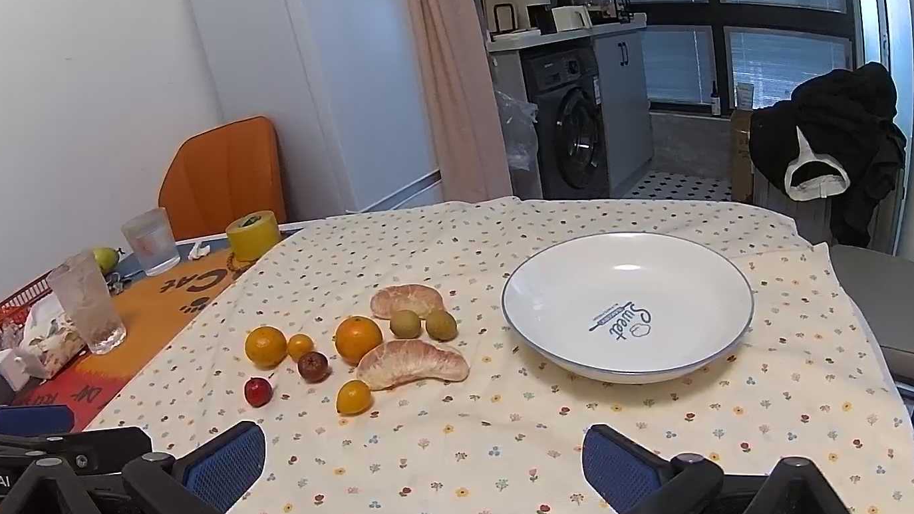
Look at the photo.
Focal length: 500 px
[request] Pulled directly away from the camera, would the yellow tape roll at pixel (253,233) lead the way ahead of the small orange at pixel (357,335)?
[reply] yes
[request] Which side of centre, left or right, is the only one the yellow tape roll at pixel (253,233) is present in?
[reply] left
